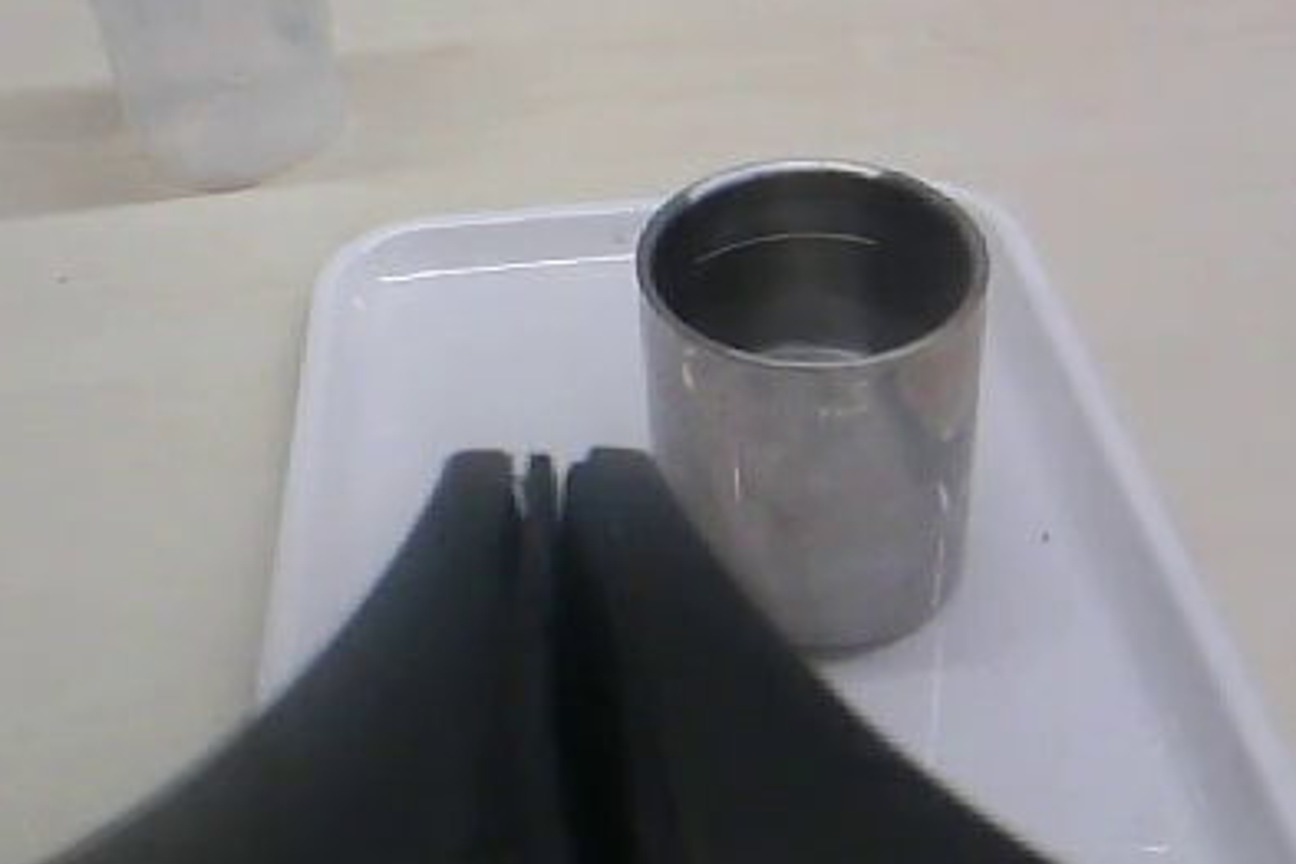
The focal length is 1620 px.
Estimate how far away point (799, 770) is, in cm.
7.4
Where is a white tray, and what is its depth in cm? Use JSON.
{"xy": [417, 387], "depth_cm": 41.9}
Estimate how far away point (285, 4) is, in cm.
49.4
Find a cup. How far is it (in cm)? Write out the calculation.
Pixel: (809, 400)
Edges: (651, 410), (974, 410)
Size in the image = 974 - 651 = 323 px
Physical size ~ 6.4 cm
Depth = focal length * physical size / size in the image = 1620 * 6.4 / 323 = 32.1 cm
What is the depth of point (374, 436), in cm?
40.4
